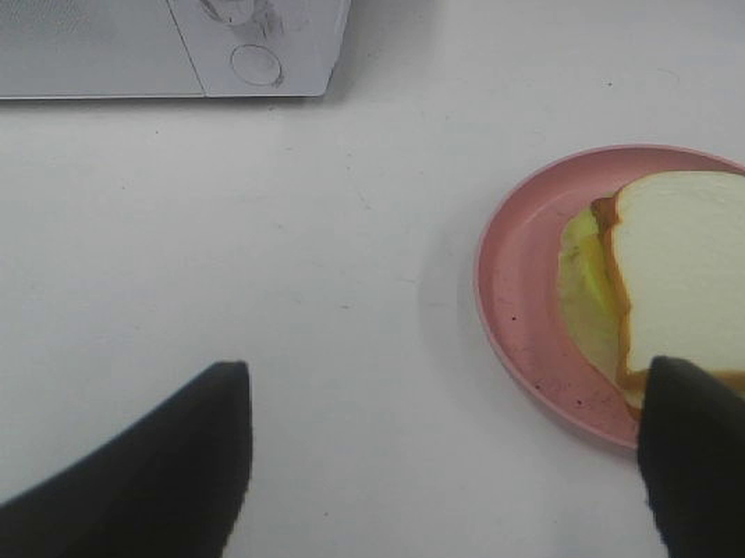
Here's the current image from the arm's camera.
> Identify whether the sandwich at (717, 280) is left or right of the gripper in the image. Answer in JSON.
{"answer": "right"}
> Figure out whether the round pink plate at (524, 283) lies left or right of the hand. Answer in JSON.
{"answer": "right"}
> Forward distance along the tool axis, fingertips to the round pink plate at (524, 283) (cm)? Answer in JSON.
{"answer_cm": 27.8}
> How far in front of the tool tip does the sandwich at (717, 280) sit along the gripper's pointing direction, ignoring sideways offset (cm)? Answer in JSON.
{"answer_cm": 22.0}
